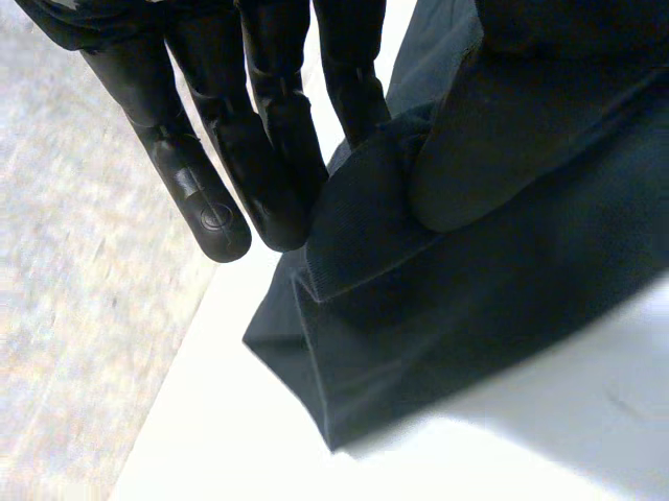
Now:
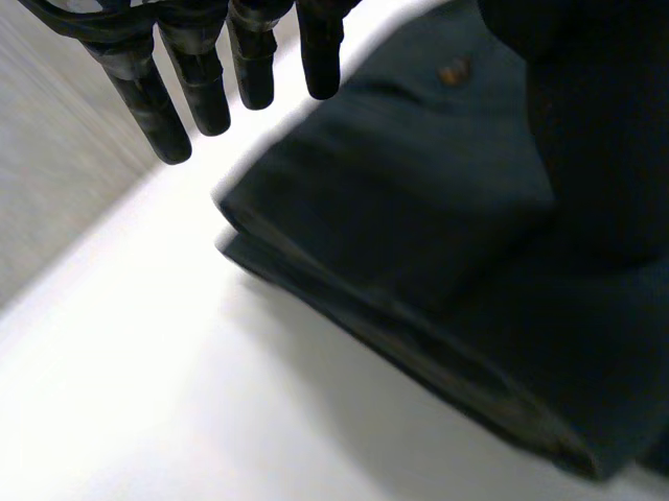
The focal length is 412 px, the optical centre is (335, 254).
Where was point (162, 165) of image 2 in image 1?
hidden
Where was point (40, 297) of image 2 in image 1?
[204, 331]
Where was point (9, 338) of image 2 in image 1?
[195, 371]
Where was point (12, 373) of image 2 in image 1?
[214, 394]
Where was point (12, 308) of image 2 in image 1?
[182, 351]
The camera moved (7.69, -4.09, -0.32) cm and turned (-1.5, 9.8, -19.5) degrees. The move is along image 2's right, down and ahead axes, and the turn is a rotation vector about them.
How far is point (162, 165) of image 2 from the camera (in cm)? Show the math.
In image 1: hidden, so can't triangulate
Depth by eye ~ 56.8 cm
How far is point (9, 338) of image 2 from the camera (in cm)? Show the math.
In image 1: (195, 371)
Lens distortion: small
With the camera's turn undone = (195, 371) rotated by (1.5, -9.8, 19.5) degrees = (80, 299)
Shift in x = 80 - 9 = 71 px
Pixels from centre = 80 - 335 = -255 px
Depth = (focal length * move right - pixels from centre * move ahead) / shift = (412 * 7.69 - (-255) * (-0.32)) / 71 = (3168.28 - 81.6) / 71 = 3086.68 / 71 = 43.5 cm
